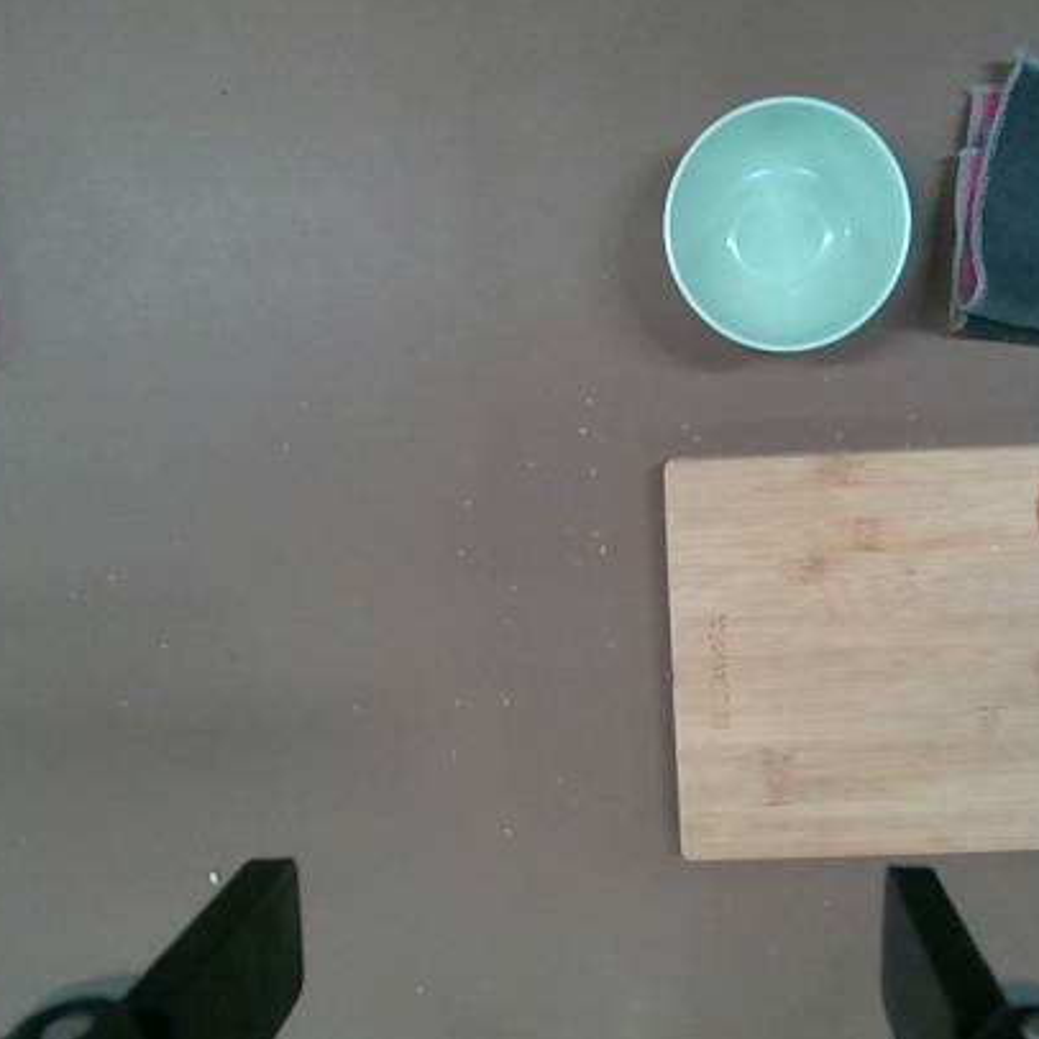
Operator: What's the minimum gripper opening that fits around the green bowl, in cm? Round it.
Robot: 12
